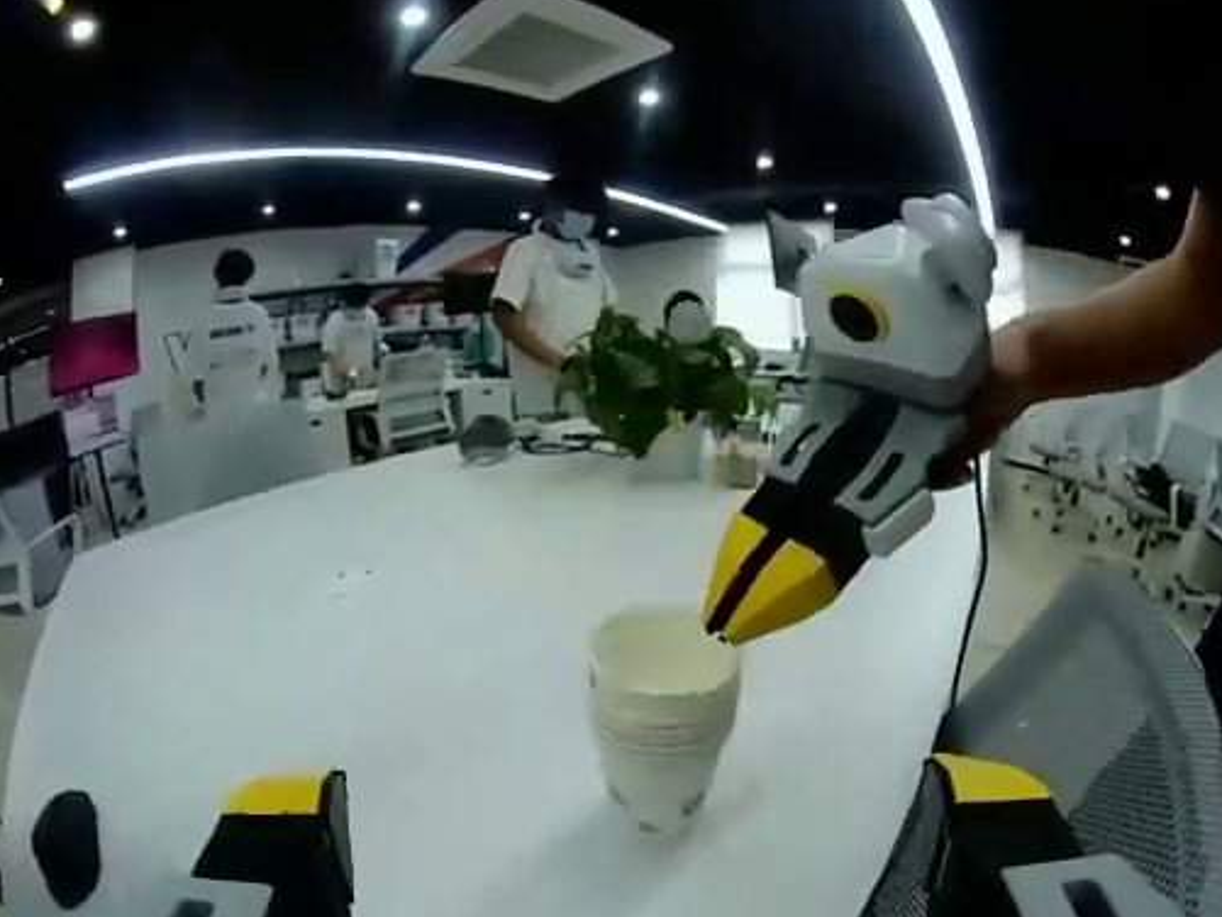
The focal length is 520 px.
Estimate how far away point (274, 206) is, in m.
3.43
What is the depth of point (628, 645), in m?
0.24
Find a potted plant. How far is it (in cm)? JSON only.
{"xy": [657, 374], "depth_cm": 82.5}
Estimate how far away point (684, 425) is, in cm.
90.9
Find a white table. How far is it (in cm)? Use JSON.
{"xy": [328, 654], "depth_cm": 41.6}
